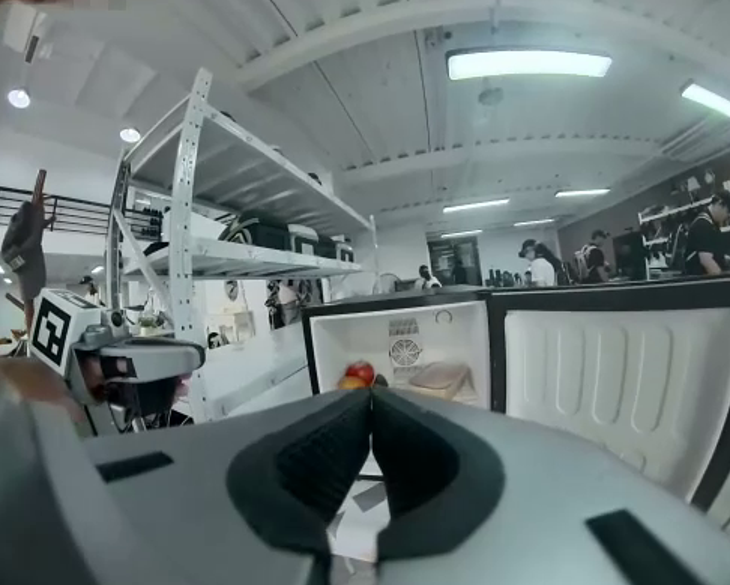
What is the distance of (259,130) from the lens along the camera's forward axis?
1.667 meters

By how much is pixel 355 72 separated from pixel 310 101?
47.8 centimetres

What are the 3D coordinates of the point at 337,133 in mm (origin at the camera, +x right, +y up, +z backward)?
(-301, 1664, -2049)

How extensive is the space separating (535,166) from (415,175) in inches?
78.76

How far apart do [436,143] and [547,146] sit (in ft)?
5.014

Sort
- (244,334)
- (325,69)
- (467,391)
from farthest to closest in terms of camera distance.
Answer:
(244,334), (325,69), (467,391)

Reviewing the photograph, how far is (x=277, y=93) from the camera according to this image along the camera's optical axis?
1.395 m

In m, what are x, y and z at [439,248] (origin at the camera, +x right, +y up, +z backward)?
(1.707, 0.992, -4.974)

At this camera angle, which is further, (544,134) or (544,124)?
(544,134)

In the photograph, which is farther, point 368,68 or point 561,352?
point 368,68

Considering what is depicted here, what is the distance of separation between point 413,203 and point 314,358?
14.741 feet

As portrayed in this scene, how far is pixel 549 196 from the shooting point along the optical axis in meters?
3.654

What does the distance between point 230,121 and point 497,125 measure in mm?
2716

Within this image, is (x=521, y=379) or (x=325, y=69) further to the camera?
(x=325, y=69)

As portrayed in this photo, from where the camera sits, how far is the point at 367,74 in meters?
1.316

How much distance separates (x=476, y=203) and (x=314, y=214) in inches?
124.63

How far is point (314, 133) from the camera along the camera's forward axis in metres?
2.000

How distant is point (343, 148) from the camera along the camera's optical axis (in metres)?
2.347

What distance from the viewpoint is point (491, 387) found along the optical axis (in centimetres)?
38.7

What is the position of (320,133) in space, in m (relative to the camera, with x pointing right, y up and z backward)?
(-0.471, 1.647, -2.018)

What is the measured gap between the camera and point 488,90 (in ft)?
3.616

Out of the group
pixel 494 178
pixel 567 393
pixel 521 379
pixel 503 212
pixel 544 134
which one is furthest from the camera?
pixel 503 212

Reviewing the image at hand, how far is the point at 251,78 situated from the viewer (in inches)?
41.38
